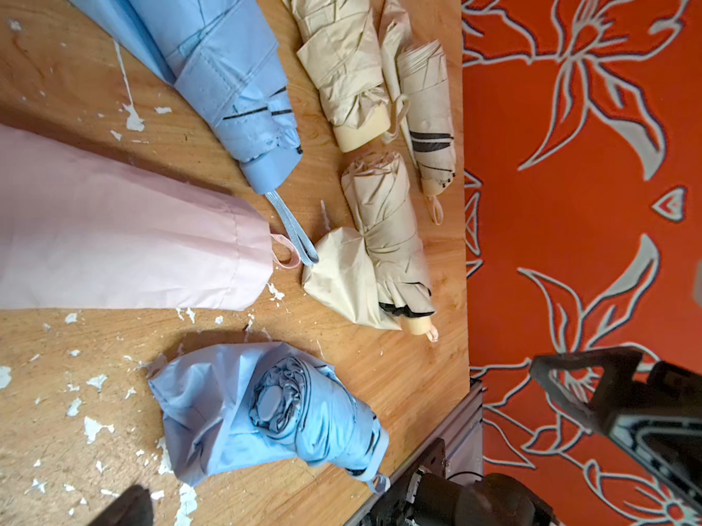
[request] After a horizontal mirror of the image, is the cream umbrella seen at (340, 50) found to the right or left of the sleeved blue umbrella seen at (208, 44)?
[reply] left
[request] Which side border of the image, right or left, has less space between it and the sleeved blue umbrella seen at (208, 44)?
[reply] left
